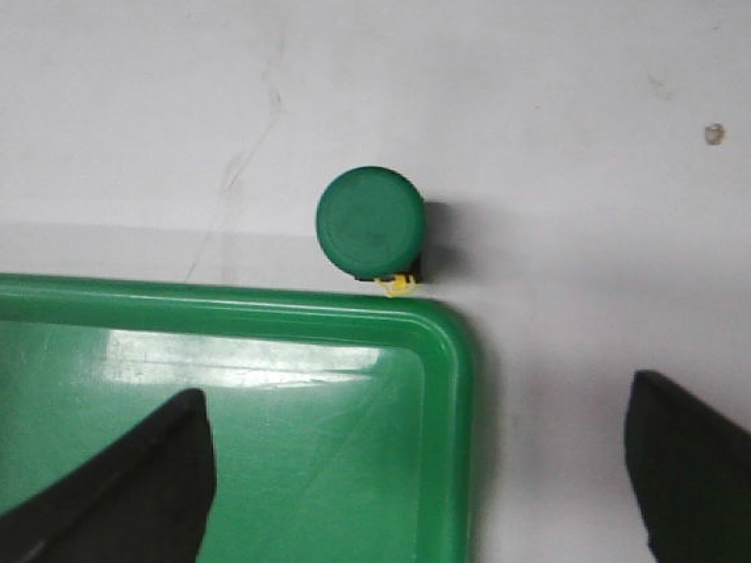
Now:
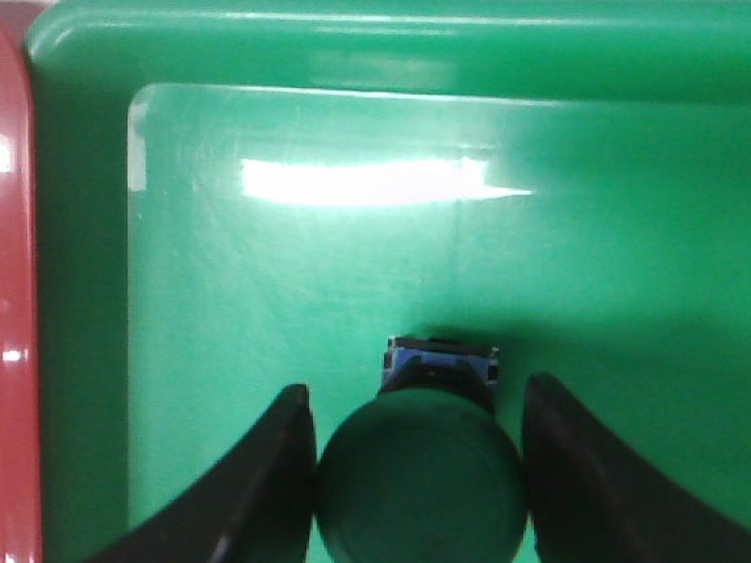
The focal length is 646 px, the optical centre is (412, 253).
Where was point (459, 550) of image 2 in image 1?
out of view
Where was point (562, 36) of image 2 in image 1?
[225, 309]
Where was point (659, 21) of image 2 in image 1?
[271, 305]
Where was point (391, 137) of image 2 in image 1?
[143, 355]
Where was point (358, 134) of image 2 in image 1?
[122, 353]
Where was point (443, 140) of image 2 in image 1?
[175, 357]
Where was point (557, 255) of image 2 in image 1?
[240, 429]
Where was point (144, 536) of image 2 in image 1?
on the gripper
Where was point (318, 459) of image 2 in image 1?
on the gripper
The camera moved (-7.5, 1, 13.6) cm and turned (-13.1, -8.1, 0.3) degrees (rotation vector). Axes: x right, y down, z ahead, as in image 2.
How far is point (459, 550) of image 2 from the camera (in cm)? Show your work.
Same point in image 1: out of view, so can't triangulate
Depth ~ 10.5 cm
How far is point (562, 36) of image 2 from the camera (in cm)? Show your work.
Same point in image 1: (225, 309)
Lens distortion: small
With the camera's turn undone = (225, 309) rotated by (13.1, 8.1, -0.3) degrees = (320, 162)
Disparity in x = 320 - 562 = -242 px
Pixels from centre = 320 - 412 = -92 px
Depth = (focal length * move right - pixels from centre * move ahead) / disparity = (646 * (-7.5) - (-92) * 13.6) / (-242) = (-4845 - (-1251.2)) / (-242) = -3593.8 / (-242) = 14.9 cm
